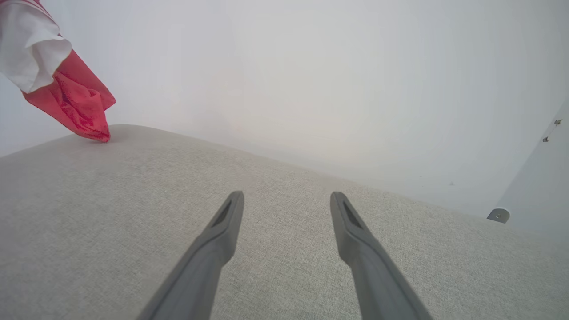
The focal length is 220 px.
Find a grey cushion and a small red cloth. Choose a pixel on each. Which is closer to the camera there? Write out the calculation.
Grey cushion: at (109, 205), depth ≈ 25.9 cm
Small red cloth: at (76, 99), depth ≈ 38.0 cm
Depths: 25.9 < 38.0
Answer: grey cushion
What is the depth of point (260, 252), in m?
0.214
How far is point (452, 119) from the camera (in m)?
0.424
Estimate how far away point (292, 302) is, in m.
0.176
